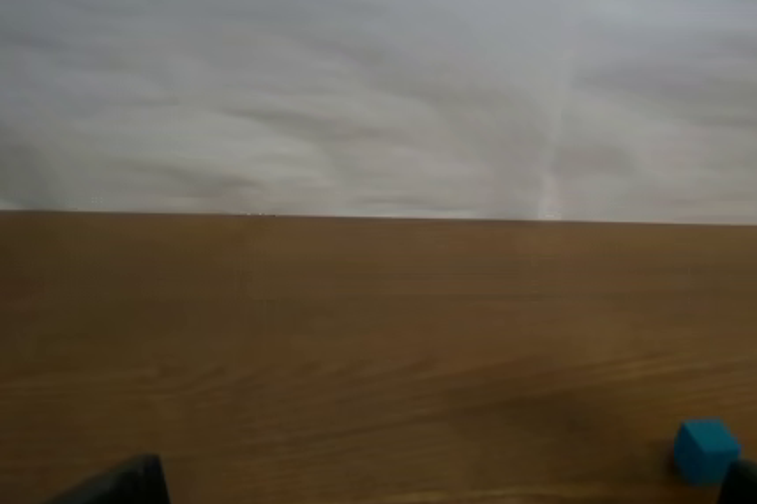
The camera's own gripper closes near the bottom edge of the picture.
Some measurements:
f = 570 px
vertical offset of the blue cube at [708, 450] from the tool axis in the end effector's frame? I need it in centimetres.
The gripper should go 16.0 centimetres down.

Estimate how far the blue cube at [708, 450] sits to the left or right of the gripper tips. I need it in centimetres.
Should be 14.6 centimetres right.

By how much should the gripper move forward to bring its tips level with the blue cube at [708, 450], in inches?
The blue cube at [708, 450] is 7.5 inches ahead.

